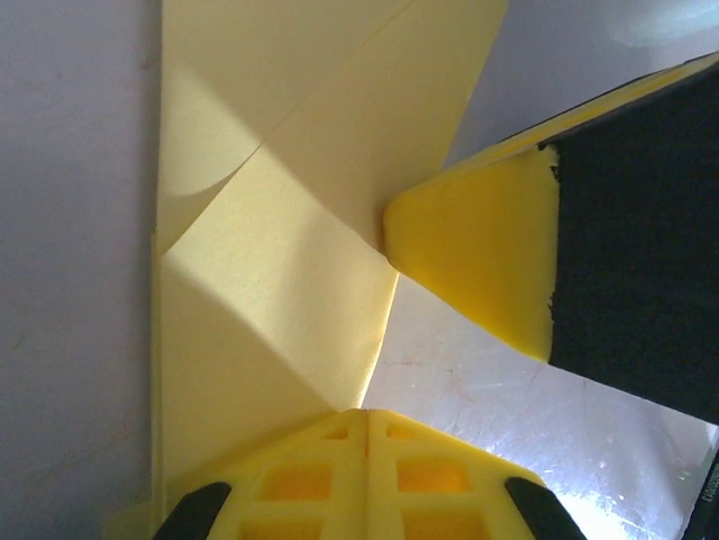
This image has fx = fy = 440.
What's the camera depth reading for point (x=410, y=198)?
Close to 8.7cm.
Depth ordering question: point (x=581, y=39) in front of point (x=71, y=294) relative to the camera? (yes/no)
No.
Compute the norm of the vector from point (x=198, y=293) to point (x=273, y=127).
Straight line: 3.2cm.
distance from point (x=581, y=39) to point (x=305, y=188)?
It comes to 12.4cm.
